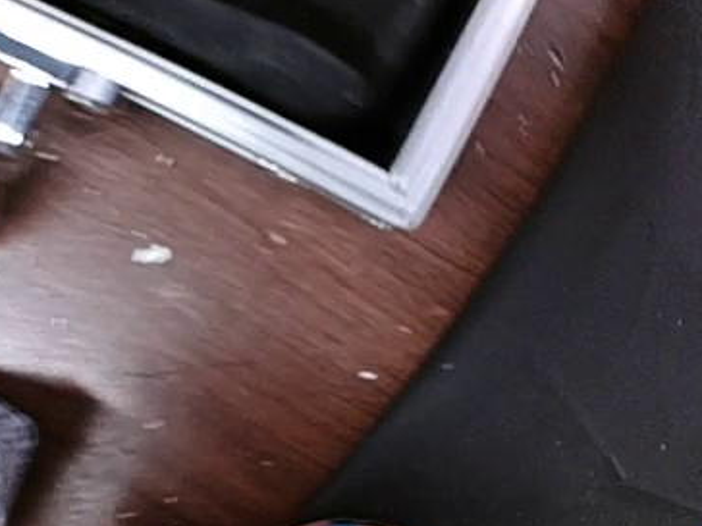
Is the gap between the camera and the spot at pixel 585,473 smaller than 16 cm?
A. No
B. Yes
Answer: B
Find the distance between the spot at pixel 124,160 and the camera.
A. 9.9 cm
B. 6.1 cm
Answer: A
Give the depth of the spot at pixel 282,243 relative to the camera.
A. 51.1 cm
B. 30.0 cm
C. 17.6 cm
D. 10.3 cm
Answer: D
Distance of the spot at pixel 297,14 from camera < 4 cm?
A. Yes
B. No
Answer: B
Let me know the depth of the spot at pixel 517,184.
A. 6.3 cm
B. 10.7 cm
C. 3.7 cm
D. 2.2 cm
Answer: B
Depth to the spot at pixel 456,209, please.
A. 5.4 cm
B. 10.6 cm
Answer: B
